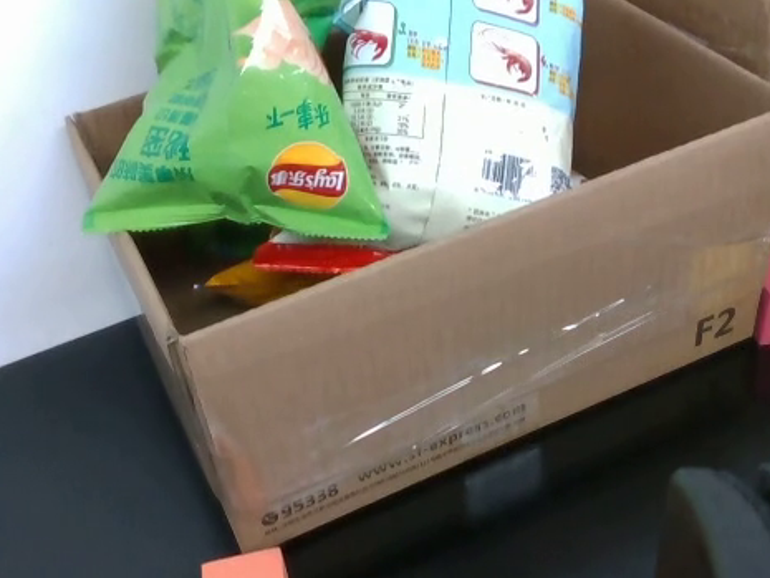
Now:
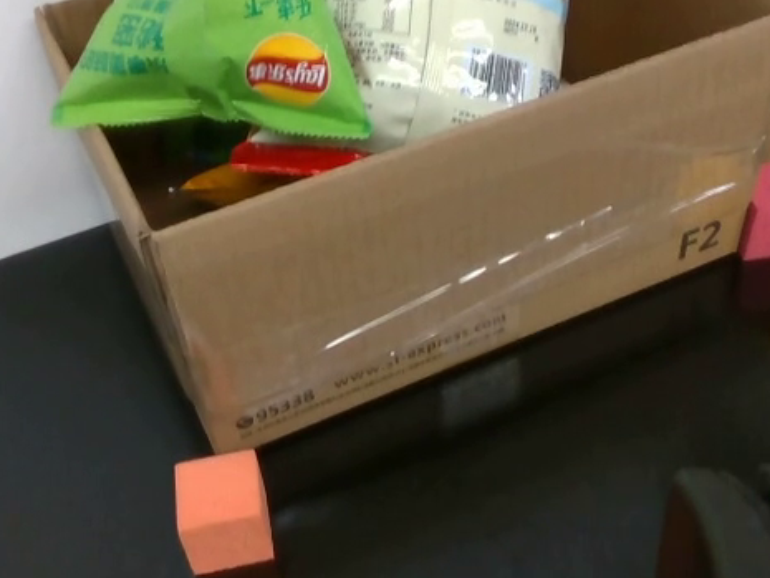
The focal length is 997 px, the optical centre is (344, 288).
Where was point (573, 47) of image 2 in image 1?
[583, 142]
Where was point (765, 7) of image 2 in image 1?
[769, 102]
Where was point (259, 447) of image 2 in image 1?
[284, 544]
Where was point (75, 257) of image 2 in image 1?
[100, 352]
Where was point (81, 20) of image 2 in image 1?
[111, 128]
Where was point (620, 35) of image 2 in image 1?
[628, 127]
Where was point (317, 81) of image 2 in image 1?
[336, 186]
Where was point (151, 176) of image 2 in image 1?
[176, 270]
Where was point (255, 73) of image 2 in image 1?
[277, 180]
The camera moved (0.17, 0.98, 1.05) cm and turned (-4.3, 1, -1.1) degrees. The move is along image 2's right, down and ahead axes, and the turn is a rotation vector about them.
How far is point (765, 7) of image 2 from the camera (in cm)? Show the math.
In image 1: (769, 102)
Lens distortion: small
Without the rotation = (769, 102) rotated by (4.3, -1, 1.1) degrees = (760, 33)
Parallax in y = 33 − 7 = 26 px
Pixels from centre = 33 − 288 = -255 px
Depth = (focal length × move down − pixels from centre × move ahead) ÷ parallax = (997 × 0.98 − (-255) × 1.05) ÷ 26 = (977.06 − (-267.75)) ÷ 26 = 1244.81 ÷ 26 = 47.9 cm
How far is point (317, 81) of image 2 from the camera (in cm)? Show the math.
In image 1: (336, 186)
Lens distortion: small
Without the rotation = (336, 186) rotated by (4.3, -1, 1.1) degrees = (321, 109)
Parallax in y = 109 − 81 = 28 px
Pixels from centre = 109 − 288 = -179 px
Depth = (focal length × move down − pixels from centre × move ahead) ÷ parallax = (997 × 0.98 − (-179) × 1.05) ÷ 28 = (977.06 − (-187.95)) ÷ 28 = 1165.01 ÷ 28 = 41.6 cm
